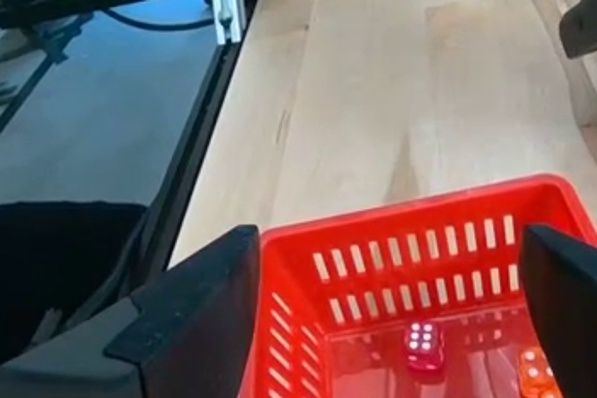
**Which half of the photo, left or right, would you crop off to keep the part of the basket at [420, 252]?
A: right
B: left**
B

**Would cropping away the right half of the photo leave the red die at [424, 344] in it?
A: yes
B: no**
B

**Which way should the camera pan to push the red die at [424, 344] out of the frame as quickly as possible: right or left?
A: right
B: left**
B

